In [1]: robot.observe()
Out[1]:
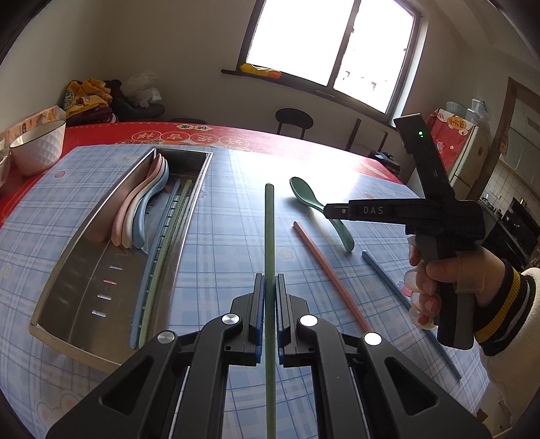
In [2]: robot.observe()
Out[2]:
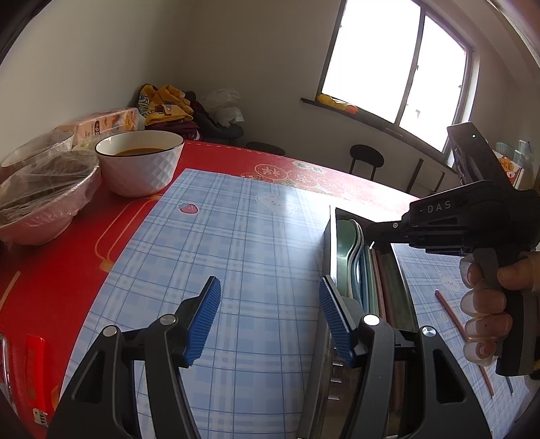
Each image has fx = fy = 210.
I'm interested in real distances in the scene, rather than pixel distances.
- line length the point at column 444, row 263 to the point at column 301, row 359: 0.380 meters
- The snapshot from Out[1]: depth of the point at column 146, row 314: 0.123 meters
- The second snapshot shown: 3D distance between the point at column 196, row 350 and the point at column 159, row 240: 0.173 meters
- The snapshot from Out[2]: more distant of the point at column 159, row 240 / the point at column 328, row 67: The point at column 328, row 67
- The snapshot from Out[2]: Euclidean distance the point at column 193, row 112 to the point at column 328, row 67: 0.906 meters
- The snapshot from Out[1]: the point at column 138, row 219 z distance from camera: 0.175 meters
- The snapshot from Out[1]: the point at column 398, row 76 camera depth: 1.313 meters
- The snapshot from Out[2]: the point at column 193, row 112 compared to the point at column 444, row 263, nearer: The point at column 444, row 263
